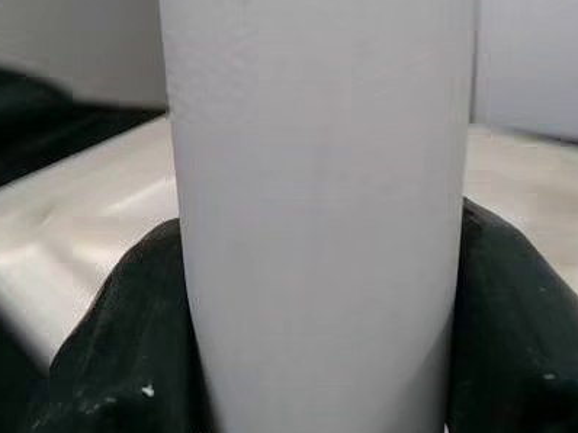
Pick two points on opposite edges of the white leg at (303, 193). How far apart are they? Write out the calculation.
Actual size: about 3.2 cm
Opposite edges: (177, 193), (462, 193)
Size in the image = 462 - 177 = 285 px
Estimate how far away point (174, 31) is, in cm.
6.5
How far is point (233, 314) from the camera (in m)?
0.065
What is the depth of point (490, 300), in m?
0.065
